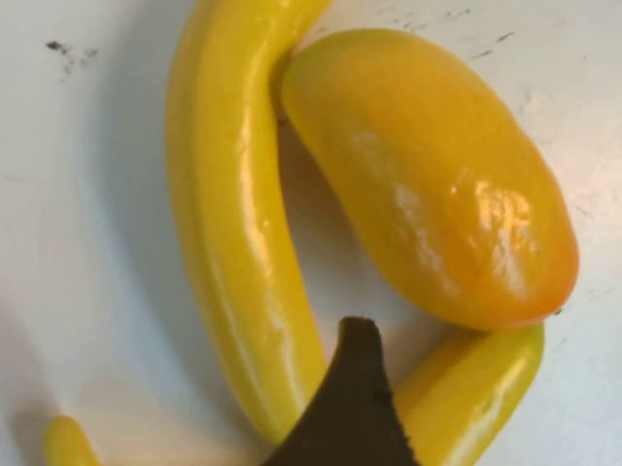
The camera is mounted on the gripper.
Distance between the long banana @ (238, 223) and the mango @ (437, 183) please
Just about 2.5in.
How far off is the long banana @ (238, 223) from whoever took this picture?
Close to 7.5in.
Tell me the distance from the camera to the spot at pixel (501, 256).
7.2in or so.
